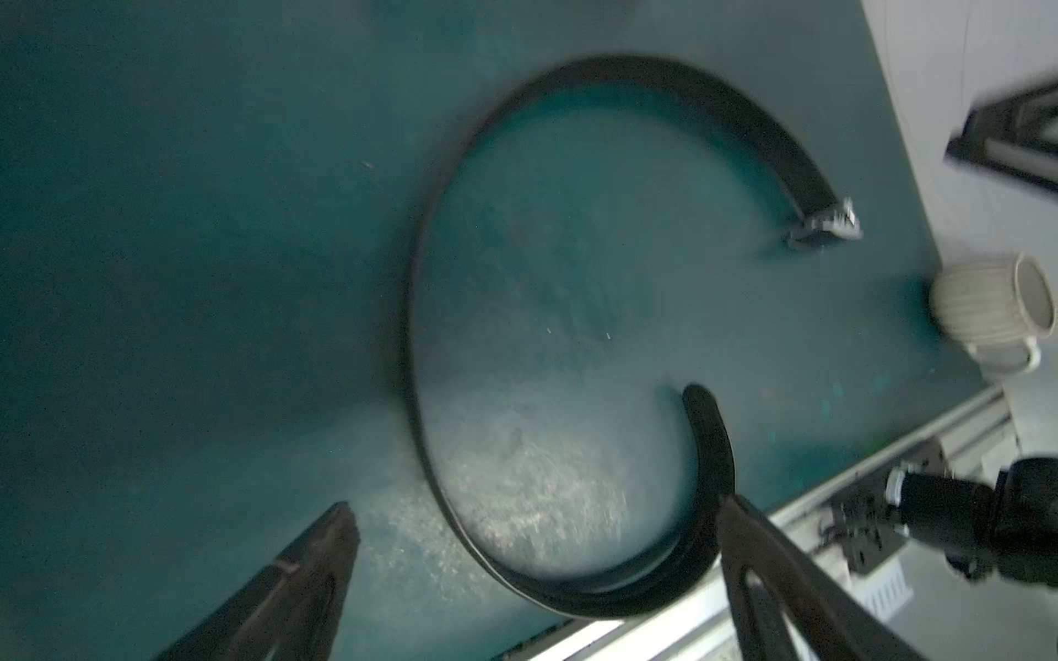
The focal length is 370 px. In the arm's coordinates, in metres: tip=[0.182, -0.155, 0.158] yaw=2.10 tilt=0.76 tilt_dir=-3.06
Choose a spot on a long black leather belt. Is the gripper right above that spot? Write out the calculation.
Long black leather belt: at (641, 586)
Going straight down, the gripper lands at: (437, 459)
Error right in the picture ≈ 0.145 m
Error up in the picture ≈ -0.087 m
Picture right, in the arm's axes = (cos(yaw), sin(yaw)) = (cos(2.10), sin(2.10)) = (-0.505, 0.863)
Picture up, in the arm's axes = (-sin(yaw), cos(yaw)) = (-0.863, -0.505)
Move = error right × picture right + error up × picture up = 0.145 × (-0.505, 0.863) + (-0.087) × (-0.863, -0.505) = (0.002, 0.169) m
New position = tip + move = (0.182, -0.155) + (0.002, 0.169) = (0.184, 0.014) m
Distance to move = √(0.002² + 0.169²) = 0.169 m
Lined up (within 0.02 m)? 0.169 ≥ 0.02, so no
